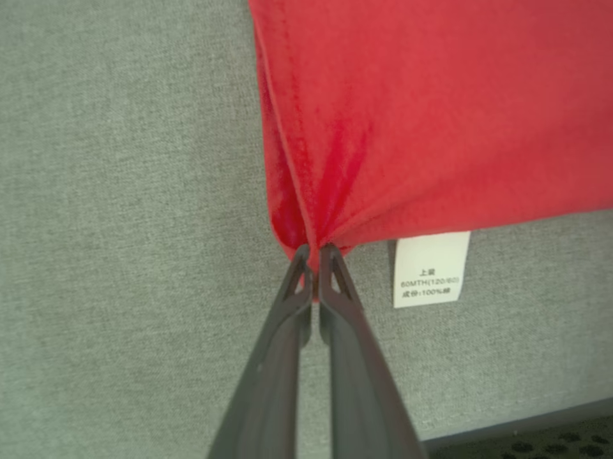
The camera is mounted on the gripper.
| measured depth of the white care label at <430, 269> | 0.119m |
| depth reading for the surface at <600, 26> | 0.113m |
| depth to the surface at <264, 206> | 0.120m |
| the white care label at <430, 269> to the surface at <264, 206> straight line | 0.068m |
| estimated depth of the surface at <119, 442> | 0.126m |
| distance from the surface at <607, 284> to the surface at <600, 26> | 0.103m |
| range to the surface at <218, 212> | 0.120m |
